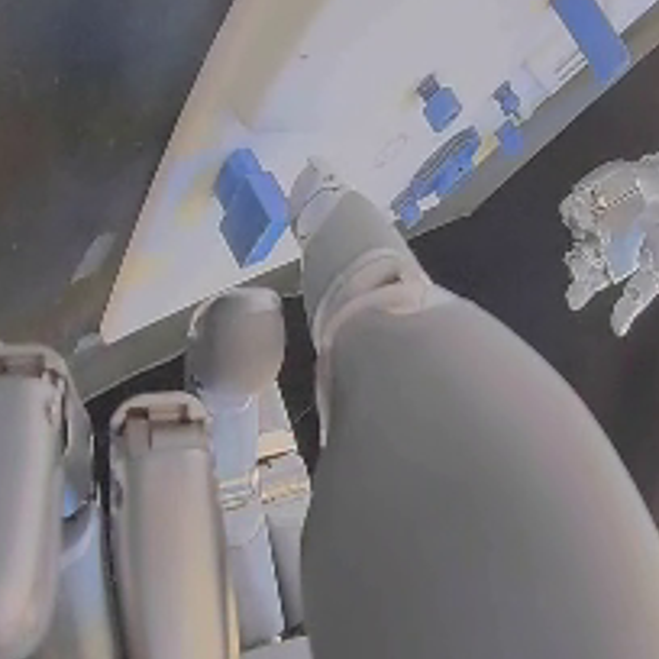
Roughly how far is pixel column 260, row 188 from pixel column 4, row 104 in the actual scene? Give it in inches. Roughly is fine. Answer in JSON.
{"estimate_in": 3}

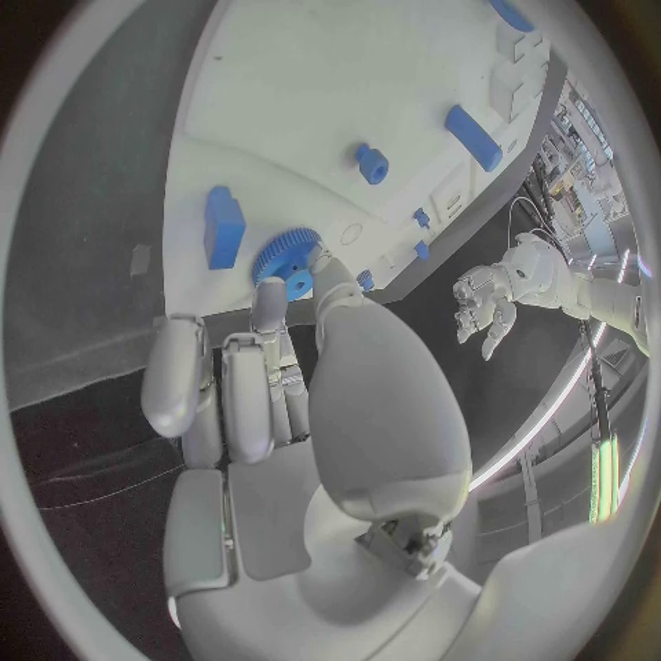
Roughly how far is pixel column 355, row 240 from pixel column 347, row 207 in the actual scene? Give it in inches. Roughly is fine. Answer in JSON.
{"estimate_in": 2}

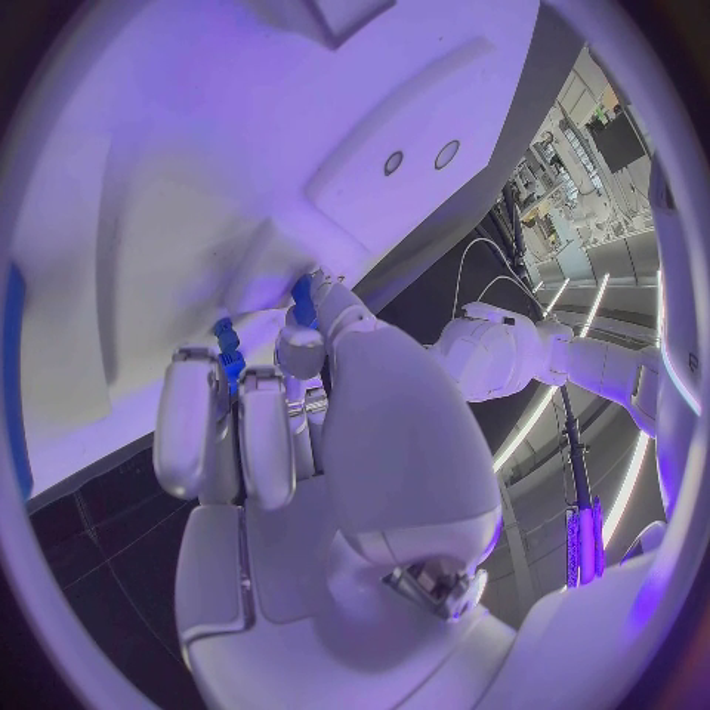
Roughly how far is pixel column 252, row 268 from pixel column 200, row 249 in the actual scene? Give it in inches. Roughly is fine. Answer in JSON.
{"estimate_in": 1}

